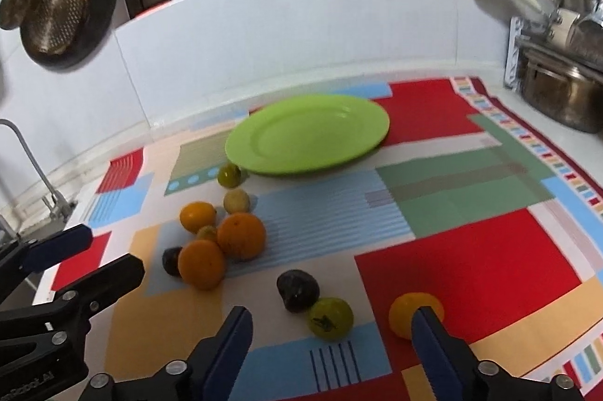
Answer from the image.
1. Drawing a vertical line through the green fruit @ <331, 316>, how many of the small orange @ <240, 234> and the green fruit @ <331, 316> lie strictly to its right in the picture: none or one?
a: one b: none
b
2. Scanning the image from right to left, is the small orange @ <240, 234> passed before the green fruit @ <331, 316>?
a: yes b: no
b
